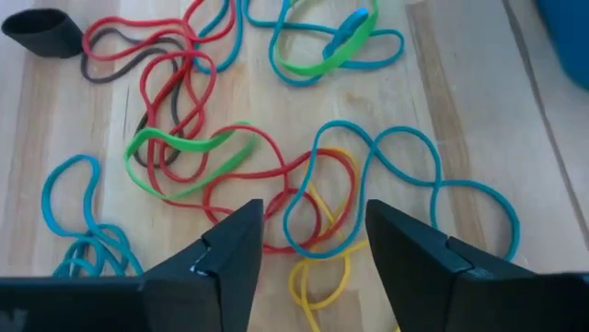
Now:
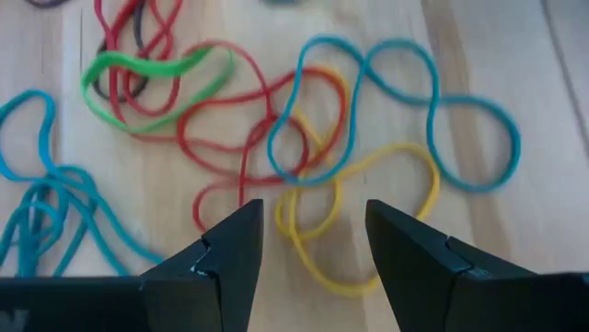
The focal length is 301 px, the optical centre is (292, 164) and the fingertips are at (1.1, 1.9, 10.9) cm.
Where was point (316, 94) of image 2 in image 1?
[329, 173]
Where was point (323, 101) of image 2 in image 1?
[335, 180]
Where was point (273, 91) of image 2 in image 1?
[290, 169]
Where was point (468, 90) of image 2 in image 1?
[469, 174]
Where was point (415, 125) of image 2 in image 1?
[419, 206]
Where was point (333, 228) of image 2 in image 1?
[340, 300]
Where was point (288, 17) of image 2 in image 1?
[306, 101]
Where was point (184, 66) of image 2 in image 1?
[212, 145]
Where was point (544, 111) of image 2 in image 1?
[542, 199]
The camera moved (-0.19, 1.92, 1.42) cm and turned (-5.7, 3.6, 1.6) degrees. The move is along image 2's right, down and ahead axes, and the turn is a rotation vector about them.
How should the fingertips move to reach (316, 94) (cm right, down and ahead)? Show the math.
In image 1: (329, 173)
Lens distortion: small
With the camera's turn undone = (329, 173) rotated by (5.7, -3.6, -1.6) degrees = (310, 142)
Disparity in y = 142 − 94 = 48 px
Pixels from centre = 142 − 164 = -22 px
Depth = (focal length × move down − pixels from centre × move ahead) ÷ disparity = (301 × 1.92 − (-22) × 1.42) ÷ 48 = (577.92 − (-31.24)) ÷ 48 = 609.16 ÷ 48 = 12.7 cm
Right of the camera = (x − centre x) × depth ÷ focal length = (316 − 292) × 12.7 ÷ 301 = 1.0 cm
Down from the camera = (y − centre y) × depth ÷ focal length = (94 − 164) × 12.7 ÷ 301 = -3.0 cm
From the fingertips = (right, down, depth) − fingertips = (1.0, -3.0, 12.7) − (1.1, 1.9, 10.9) = (-0.1, -4.9, 1.8) cm
Is that point where the fingertips would close? no
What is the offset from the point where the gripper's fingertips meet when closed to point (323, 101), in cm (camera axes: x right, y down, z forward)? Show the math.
In image 1: (335, 180)
Lens distortion: small
With the camera's turn undone = (335, 180) rotated by (5.7, -3.6, -1.6) degrees = (316, 149)
Disparity in y = 149 − 101 = 48 px
Pixels from centre = 149 − 164 = -15 px
Depth = (focal length × move down − pixels from centre × move ahead) ÷ disparity = (301 × 1.92 − (-15) × 1.42) ÷ 48 = (577.92 − (-21.3)) ÷ 48 = 599.22 ÷ 48 = 12.5 cm
Right of the camera = (x − centre x) × depth ÷ focal length = (323 − 292) × 12.5 ÷ 301 = 1.3 cm
Down from the camera = (y − centre y) × depth ÷ focal length = (101 − 164) × 12.5 ÷ 301 = -2.6 cm
From the fingertips = (right, down, depth) − fingertips = (1.3, -2.6, 12.5) − (1.1, 1.9, 10.9) = (0.2, -4.5, 1.6) cm
Is that point where the fingertips would close? no
